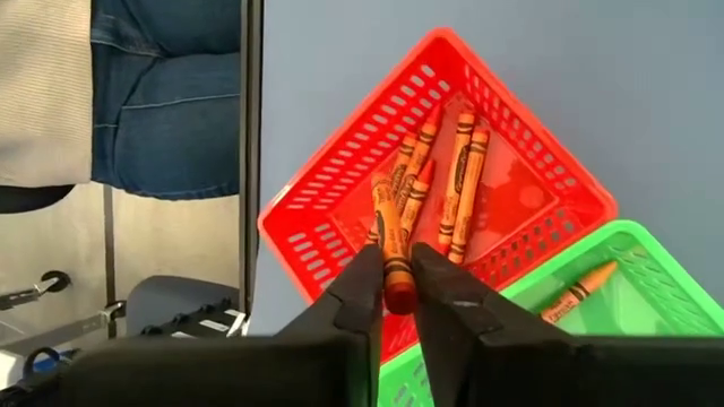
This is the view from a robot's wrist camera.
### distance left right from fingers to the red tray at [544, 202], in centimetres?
9 centimetres to the right.

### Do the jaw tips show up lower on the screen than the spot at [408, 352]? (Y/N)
N.

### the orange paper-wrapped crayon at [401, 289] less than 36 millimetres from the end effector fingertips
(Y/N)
Y.

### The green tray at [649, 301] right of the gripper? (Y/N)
Y.

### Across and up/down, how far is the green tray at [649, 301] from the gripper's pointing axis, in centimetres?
13 centimetres to the right; 6 centimetres down.

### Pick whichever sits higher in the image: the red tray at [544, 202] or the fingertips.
The red tray at [544, 202].

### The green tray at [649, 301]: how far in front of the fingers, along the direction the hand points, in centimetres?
6 centimetres.

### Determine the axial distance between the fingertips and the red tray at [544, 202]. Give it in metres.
0.09 metres.

